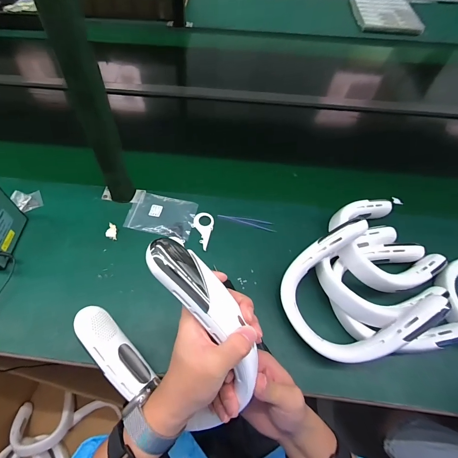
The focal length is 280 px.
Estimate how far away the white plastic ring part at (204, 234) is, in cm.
62.0
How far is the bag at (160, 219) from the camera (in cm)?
64.3
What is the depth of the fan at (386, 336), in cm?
46.8
